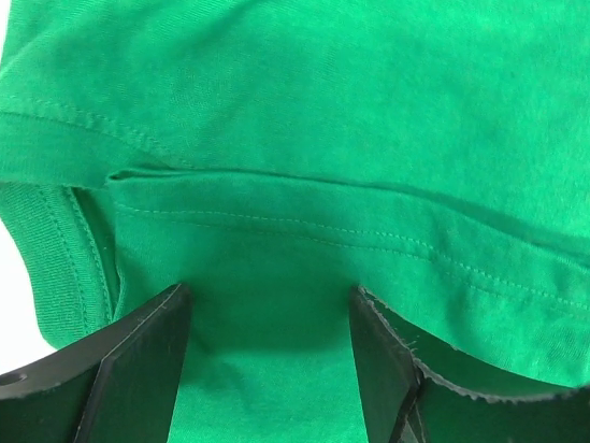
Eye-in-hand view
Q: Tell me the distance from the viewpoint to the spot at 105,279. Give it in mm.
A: 136
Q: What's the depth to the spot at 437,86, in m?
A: 0.137
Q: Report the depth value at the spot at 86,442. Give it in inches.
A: 2.8
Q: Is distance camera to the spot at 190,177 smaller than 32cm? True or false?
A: True.
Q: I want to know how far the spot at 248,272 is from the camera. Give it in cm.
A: 14.4
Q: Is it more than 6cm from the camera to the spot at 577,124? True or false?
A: True.
